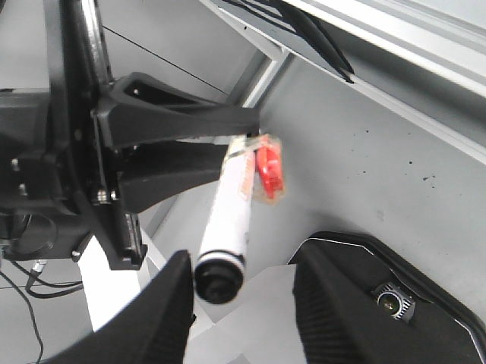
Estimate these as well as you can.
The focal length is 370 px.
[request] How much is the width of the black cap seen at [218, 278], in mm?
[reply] around 14 millimetres
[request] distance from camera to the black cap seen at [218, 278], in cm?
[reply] around 10.8 centimetres
